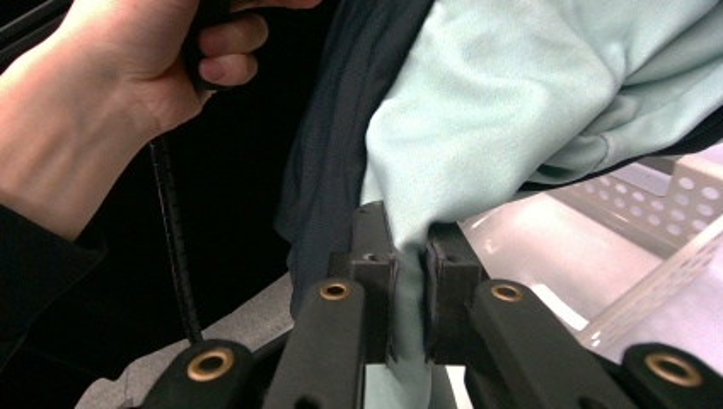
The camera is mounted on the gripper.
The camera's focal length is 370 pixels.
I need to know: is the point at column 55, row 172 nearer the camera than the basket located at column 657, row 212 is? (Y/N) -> Y.
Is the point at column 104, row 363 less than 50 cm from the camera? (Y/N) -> N.
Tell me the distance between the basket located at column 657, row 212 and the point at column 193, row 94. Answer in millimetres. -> 327 mm.
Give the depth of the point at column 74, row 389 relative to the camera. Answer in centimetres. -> 106.4 cm.
